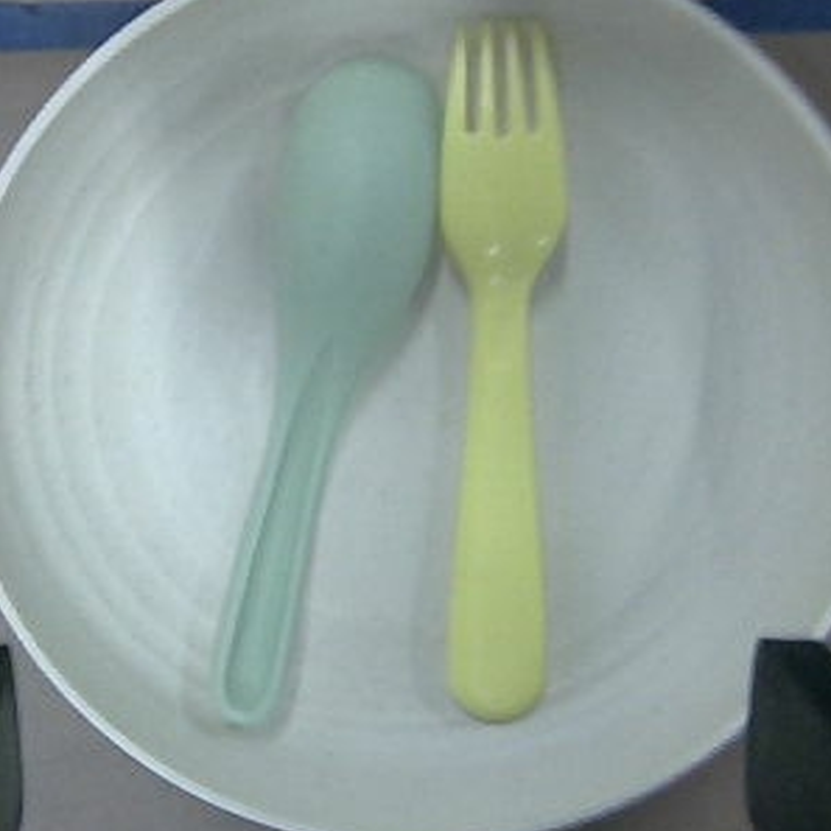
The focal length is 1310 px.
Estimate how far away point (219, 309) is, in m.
0.292
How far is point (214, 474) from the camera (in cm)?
30.0
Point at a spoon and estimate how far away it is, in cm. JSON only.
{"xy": [362, 158], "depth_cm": 27.9}
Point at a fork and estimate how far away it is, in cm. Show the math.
Location: (505, 205)
Edges: (503, 20), (503, 720)
Apparent size = 720 - 20 = 700 px
Physical size ≈ 15.6 cm
Distance = focal length · physical size / apparent size = 1310 · 15.6 / 700 = 29.2 cm
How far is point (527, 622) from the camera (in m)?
0.296
